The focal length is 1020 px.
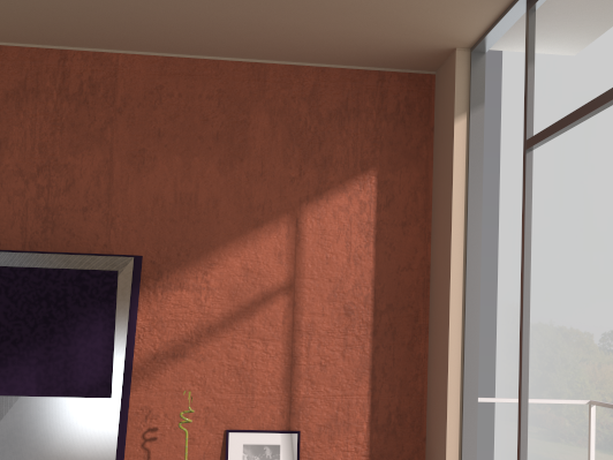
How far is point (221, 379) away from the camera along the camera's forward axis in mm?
6364

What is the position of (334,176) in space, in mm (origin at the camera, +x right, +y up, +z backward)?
(182, 338, -6548)

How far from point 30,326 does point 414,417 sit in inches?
94.7

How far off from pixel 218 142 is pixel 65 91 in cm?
99

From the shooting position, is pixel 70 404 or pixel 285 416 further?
pixel 285 416

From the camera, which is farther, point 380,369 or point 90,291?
point 380,369

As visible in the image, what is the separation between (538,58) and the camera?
2400 centimetres

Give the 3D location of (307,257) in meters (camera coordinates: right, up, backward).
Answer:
(0.01, -0.18, -6.48)

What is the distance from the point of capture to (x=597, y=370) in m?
22.4

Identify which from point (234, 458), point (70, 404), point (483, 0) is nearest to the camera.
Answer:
point (483, 0)

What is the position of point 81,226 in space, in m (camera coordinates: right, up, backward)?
(-1.38, 0.02, -6.38)

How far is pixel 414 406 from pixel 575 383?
17247 millimetres

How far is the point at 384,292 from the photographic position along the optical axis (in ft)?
21.3

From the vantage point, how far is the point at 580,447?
22.4 meters

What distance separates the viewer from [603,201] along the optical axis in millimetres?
22747

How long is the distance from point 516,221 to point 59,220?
1867cm

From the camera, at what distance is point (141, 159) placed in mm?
6451

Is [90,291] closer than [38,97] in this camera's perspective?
Yes

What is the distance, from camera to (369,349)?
6.46 meters

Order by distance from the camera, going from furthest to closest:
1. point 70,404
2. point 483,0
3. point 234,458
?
1. point 234,458
2. point 70,404
3. point 483,0

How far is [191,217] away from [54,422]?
150cm

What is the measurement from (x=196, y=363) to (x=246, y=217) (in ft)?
3.16

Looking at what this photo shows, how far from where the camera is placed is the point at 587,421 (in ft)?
73.6
